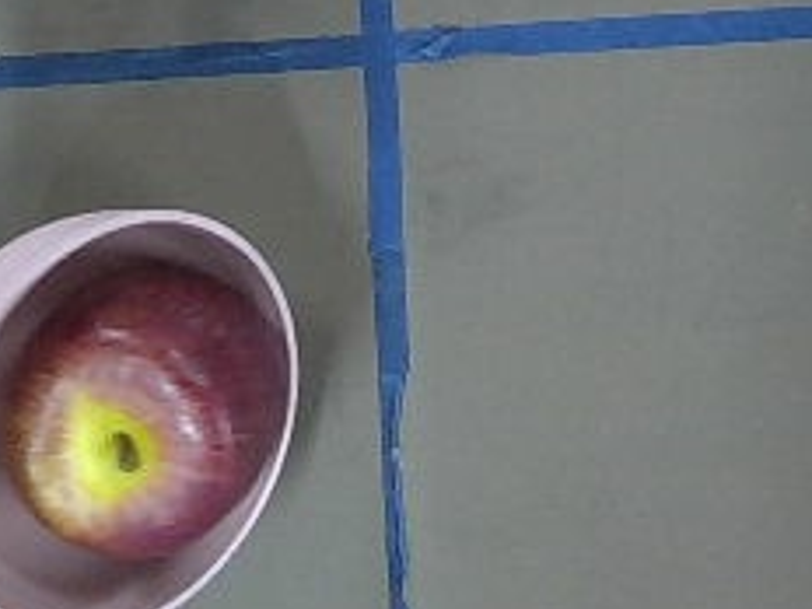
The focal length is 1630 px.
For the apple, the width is 9 cm.
